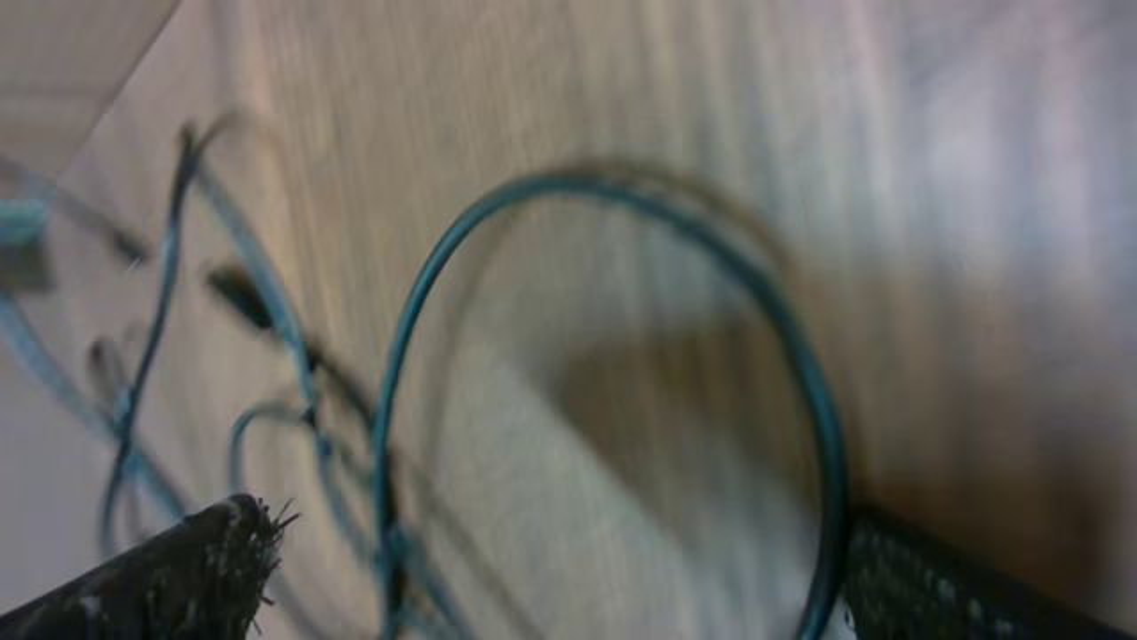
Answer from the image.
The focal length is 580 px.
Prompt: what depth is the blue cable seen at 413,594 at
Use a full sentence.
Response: Relative to the camera, the blue cable seen at 413,594 sits at a depth of 186 millimetres.

